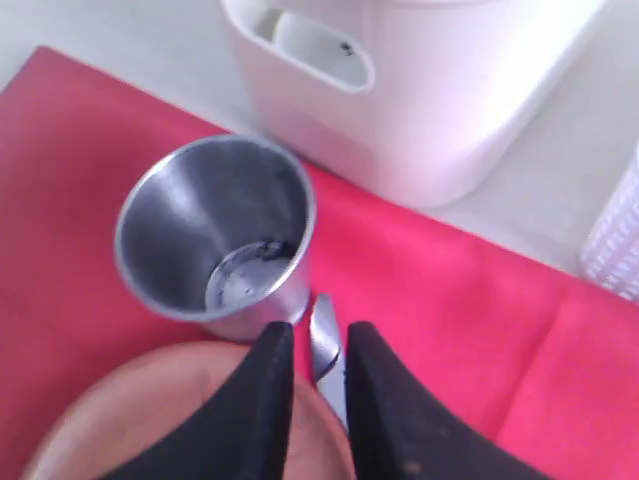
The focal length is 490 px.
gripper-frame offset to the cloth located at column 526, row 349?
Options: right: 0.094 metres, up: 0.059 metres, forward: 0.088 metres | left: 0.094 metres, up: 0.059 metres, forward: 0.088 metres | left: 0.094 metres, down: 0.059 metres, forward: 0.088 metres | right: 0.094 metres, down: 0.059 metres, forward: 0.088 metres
right: 0.094 metres, down: 0.059 metres, forward: 0.088 metres
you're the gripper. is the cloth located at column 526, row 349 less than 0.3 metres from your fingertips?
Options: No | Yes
Yes
